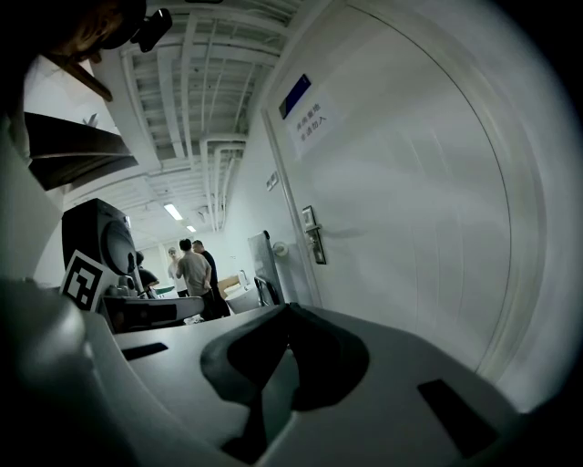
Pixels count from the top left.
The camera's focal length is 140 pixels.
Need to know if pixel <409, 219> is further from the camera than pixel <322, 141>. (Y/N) N
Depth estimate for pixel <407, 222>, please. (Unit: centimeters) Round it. about 36 cm
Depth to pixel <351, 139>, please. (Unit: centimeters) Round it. about 44 cm
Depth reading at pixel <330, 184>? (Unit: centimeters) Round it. about 58 cm
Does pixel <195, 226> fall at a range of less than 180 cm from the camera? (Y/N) N
